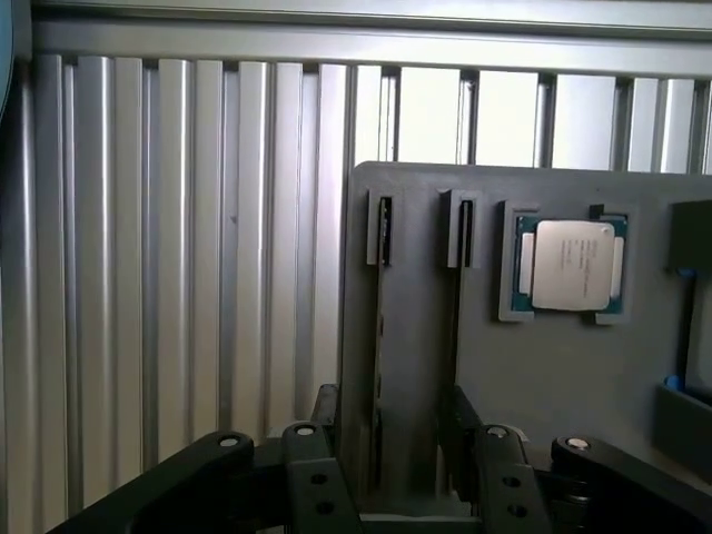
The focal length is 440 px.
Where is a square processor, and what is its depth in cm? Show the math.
Position in the image: (570, 261)
Edge pixels: (517, 262), (620, 267)
Size in the image = sqrt((620 - 517)^2 + (267 - 262)^2) = 103 px
True size ≈ 4.9 cm
Depth = focal length * true size / size in the image = 440 * 4.9 / 103 = 20.9 cm
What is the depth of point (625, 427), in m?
0.22
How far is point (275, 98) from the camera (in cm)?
22.0
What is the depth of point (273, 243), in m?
0.22
